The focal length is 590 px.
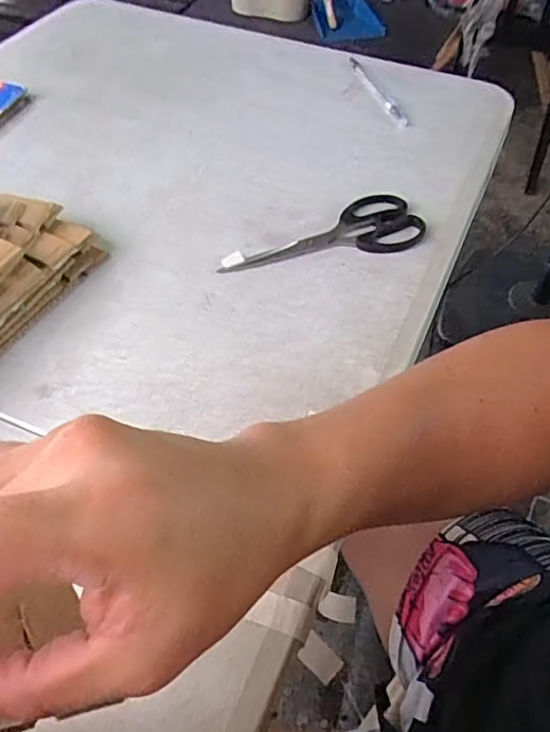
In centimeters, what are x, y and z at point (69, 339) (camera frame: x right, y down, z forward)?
(-15.5, -2.0, 44.9)

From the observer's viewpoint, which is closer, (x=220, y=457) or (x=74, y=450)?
(x=74, y=450)

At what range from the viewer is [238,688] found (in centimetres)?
29.8

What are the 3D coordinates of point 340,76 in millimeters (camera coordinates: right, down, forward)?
(78, -343, 710)

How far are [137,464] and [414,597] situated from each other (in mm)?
452

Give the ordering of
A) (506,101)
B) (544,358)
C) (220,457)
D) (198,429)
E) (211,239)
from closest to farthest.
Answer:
(220,457), (544,358), (198,429), (211,239), (506,101)

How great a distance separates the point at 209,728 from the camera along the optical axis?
0.289 metres

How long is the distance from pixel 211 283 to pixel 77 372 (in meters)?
0.130

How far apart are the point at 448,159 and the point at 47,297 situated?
1.380 feet

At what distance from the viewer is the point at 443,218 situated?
1.786ft

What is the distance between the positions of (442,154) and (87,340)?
41.3 cm

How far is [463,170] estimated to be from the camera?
1.993ft

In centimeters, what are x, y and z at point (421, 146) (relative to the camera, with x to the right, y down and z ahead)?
(15.4, -23.0, 62.4)

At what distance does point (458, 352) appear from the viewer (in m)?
0.303

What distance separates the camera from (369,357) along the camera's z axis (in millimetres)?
434

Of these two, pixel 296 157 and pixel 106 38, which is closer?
pixel 296 157

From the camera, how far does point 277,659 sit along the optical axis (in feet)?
1.009

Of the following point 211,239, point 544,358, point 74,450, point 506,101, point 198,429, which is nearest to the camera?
point 74,450

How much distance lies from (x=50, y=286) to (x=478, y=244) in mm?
1455

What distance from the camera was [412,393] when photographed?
27.3 centimetres

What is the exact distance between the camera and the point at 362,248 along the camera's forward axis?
1.679 ft

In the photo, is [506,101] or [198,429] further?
[506,101]

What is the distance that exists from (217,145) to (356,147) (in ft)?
0.468
